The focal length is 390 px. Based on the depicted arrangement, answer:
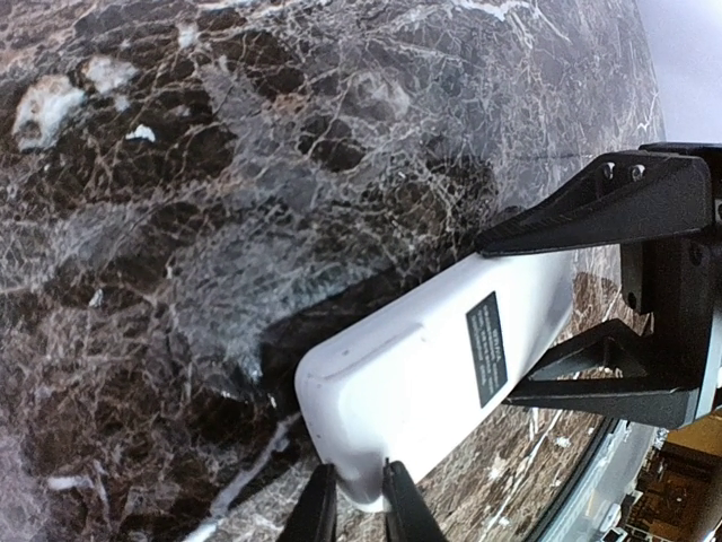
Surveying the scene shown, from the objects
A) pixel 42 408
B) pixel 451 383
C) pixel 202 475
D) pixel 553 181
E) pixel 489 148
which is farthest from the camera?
pixel 553 181

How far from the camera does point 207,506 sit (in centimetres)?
8.6

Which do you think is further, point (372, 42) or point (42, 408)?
point (372, 42)

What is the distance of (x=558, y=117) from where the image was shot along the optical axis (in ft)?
0.564

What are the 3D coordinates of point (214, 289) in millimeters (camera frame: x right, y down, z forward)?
(-31, 4, 83)

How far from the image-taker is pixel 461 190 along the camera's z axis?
12.8 centimetres

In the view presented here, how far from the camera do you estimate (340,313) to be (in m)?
0.105

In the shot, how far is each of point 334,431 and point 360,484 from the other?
0.065 feet

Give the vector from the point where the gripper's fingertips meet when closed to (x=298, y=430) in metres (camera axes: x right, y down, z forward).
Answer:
(-0.017, -0.010, 0.008)

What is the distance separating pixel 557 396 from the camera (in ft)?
0.407

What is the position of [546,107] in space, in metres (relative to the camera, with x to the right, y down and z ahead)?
(0.096, -0.081, 0.163)

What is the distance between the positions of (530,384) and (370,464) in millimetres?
78

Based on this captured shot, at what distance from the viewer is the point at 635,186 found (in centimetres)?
9.1

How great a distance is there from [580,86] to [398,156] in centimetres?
17.0

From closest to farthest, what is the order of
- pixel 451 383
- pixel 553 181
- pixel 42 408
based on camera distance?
pixel 42 408, pixel 451 383, pixel 553 181

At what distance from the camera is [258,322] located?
9.1cm

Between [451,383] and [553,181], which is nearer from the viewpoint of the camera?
[451,383]

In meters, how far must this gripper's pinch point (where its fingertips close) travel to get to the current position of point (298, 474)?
0.021

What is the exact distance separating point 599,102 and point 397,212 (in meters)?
0.213

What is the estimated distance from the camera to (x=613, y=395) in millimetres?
113

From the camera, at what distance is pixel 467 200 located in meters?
0.131

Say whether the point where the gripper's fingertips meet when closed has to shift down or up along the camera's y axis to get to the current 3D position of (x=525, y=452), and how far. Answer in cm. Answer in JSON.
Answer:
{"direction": "down", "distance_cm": 4.9}

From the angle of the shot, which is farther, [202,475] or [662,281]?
[662,281]

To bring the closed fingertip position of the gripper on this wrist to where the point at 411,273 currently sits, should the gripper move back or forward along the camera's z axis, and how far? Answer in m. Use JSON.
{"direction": "forward", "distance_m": 0.026}

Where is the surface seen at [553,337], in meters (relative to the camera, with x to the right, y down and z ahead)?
(0.085, 0.027, 0.147)

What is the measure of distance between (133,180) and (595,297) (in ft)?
0.865

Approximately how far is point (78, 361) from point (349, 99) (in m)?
0.092
